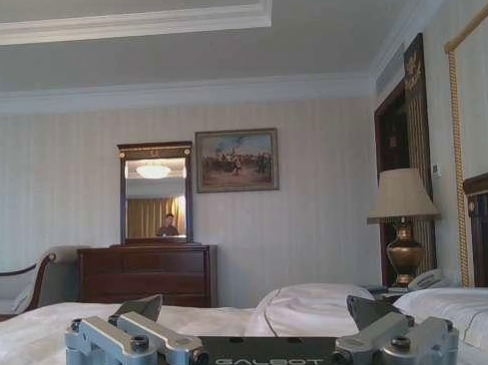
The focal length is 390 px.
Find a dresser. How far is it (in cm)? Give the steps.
Location: (118, 274)
Opposite edges: (80, 275), (216, 275)
Apparent size = 216 - 80 = 136 px
Real size ~ 114.3 cm
Distance = focal length * real size / apparent size = 390 * 114.3 / 136 = 327.8 cm
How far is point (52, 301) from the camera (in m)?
3.216
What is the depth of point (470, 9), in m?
1.903
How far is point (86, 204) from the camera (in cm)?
376.2
